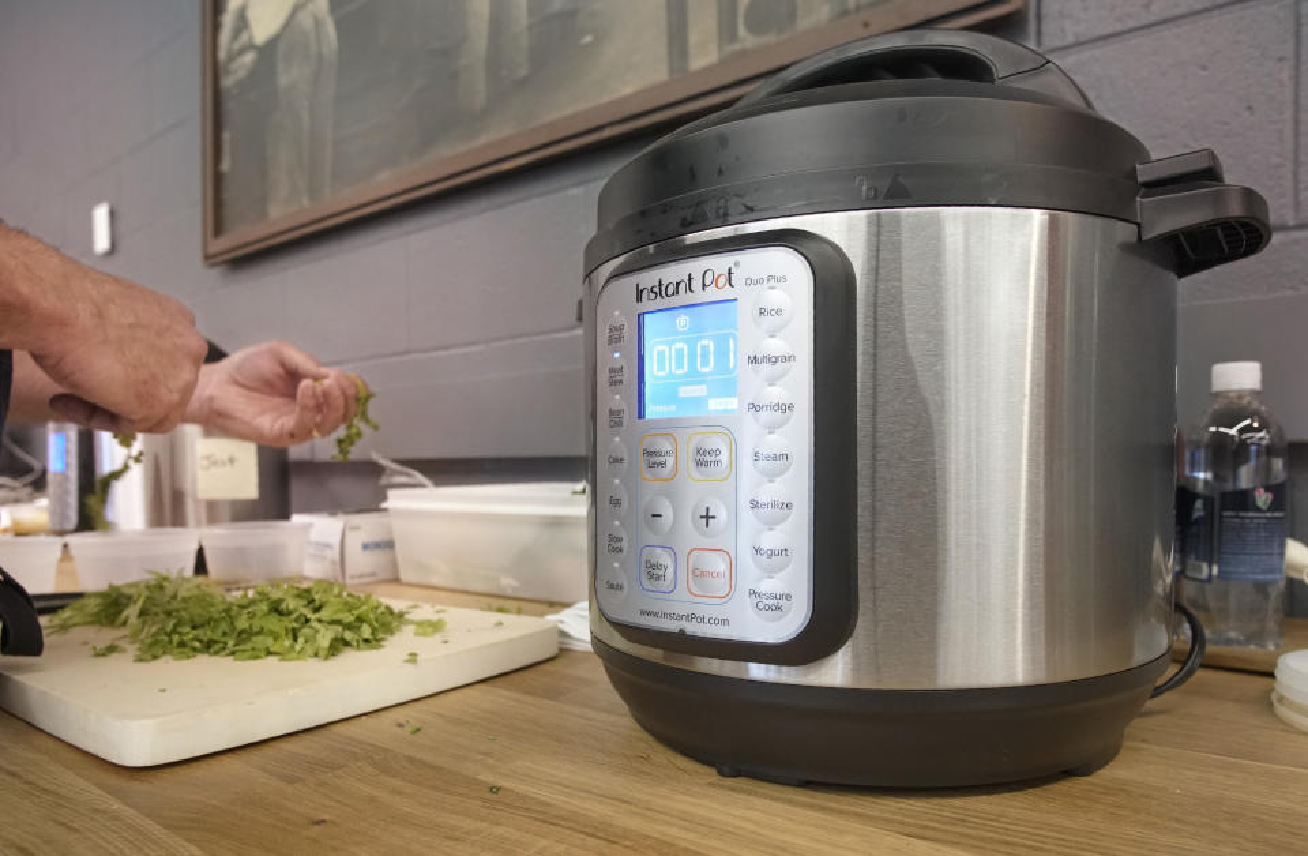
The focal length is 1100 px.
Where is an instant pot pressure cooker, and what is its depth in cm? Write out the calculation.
Position in the image: (891, 419)
Opposite edges: (826, 778), (962, 37)
Size in the image = sqrt((962 - 826)^2 + (778 - 37)^2) = 753 px
Actual size: about 32.7 cm
Depth = focal length * actual size / size in the image = 1100 * 32.7 / 753 = 47.8 cm
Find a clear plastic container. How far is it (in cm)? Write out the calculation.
Position in the image: (493, 539)
Opposite edges: (391, 529), (585, 547)
Size in the image = sqrt((585 - 391)^2 + (547 - 529)^2) = 195 px
Actual size: about 17.1 cm
Depth = focal length * actual size / size in the image = 1100 * 17.1 / 195 = 96.5 cm
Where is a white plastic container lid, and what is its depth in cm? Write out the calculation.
Position in the image: (493, 499)
Opposite edges: (386, 499), (585, 499)
Size in the image = 585 - 386 = 199 px
Actual size: about 17.5 cm
Depth = focal length * actual size / size in the image = 1100 * 17.5 / 199 = 96.7 cm
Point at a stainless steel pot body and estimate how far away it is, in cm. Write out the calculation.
Position in the image: (989, 449)
Opposite edges: (965, 686), (1018, 211)
Size in the image = sqrt((1018 - 965)^2 + (686 - 211)^2) = 478 px
Actual size: about 20.4 cm
Depth = focal length * actual size / size in the image = 1100 * 20.4 / 478 = 46.9 cm
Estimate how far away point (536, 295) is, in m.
1.160
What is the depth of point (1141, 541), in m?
0.497
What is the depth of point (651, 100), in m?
1.009
